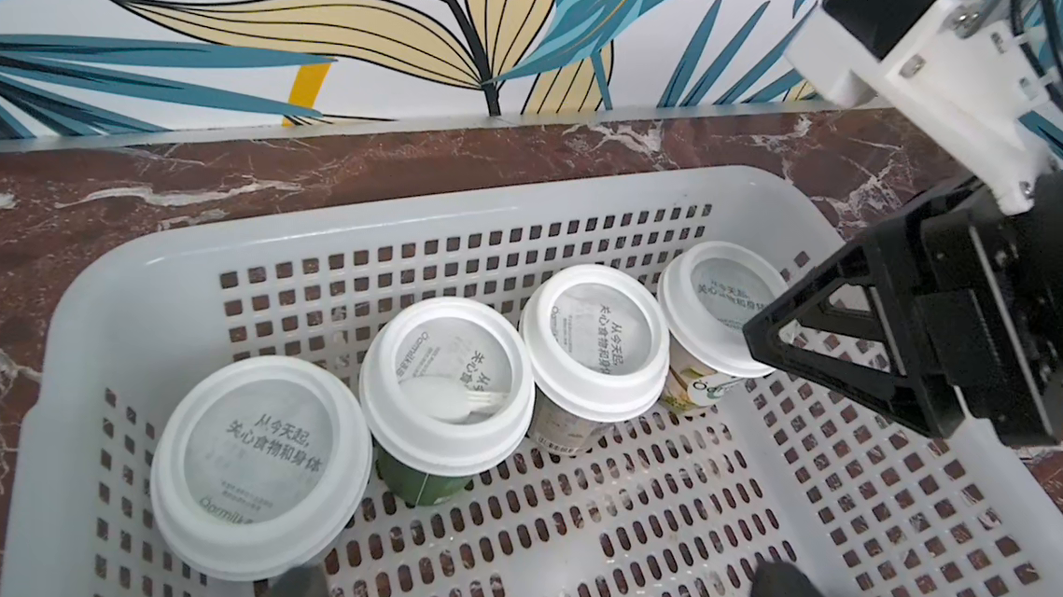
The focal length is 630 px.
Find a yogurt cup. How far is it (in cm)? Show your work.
Location: (261, 463)
Edges: (172, 415), (347, 522)
Size in the image = sqrt((347 - 172)^2 + (522 - 415)^2) = 205 px
True size: about 7.0 cm
Distance = focal length * true size / size in the image = 630 * 7.0 / 205 = 21.5 cm
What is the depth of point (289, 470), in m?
0.225
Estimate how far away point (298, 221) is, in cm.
26.0
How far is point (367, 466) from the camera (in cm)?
23.3
